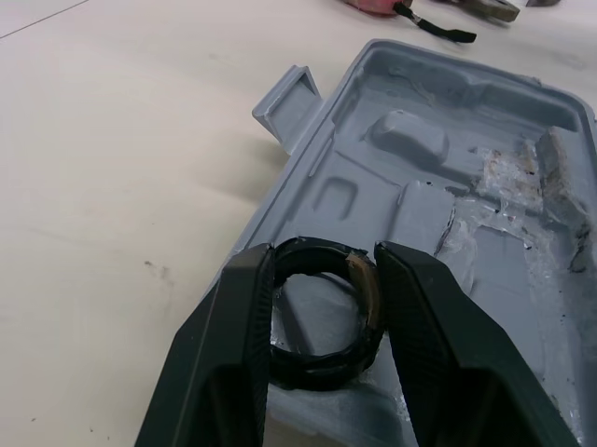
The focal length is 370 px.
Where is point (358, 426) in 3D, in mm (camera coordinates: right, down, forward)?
(14, 46, 82)

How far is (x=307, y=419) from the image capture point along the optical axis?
0.266ft

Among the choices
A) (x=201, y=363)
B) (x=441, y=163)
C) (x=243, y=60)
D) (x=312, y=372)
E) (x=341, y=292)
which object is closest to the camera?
(x=201, y=363)

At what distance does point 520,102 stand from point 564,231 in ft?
0.273

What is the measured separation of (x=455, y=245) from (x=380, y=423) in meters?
0.073

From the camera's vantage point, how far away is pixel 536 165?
16.9 centimetres

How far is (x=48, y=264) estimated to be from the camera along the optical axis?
0.126 metres

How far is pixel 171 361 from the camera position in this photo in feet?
0.201

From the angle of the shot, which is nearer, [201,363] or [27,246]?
[201,363]

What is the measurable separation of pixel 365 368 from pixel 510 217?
0.311 ft

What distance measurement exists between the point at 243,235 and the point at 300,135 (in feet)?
0.184

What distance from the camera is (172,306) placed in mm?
119

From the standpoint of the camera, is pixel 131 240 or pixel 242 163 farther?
pixel 242 163

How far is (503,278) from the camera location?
124 mm

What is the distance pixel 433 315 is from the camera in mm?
64

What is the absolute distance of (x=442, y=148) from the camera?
0.157m

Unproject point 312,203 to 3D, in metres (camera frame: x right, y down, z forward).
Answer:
(0.006, -0.008, 0.135)
